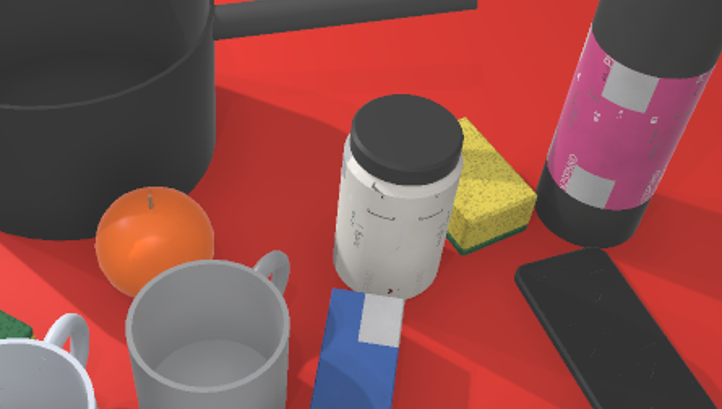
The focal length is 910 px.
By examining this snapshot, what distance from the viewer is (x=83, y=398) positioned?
462mm

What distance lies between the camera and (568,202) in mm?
610

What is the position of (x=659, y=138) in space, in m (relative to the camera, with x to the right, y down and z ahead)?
(0.181, -0.040, 0.556)

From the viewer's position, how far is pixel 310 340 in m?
0.557

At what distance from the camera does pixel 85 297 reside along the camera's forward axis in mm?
564

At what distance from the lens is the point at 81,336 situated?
19.42 inches

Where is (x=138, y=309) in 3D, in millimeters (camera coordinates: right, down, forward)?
(-116, 55, 475)

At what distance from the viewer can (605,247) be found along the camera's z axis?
2.066 feet

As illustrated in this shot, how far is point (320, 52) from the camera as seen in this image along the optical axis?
74.9 cm

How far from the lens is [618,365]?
554mm

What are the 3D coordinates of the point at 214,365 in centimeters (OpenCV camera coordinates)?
(-8.6, 9.5, 53.4)

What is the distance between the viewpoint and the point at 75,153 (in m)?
0.538
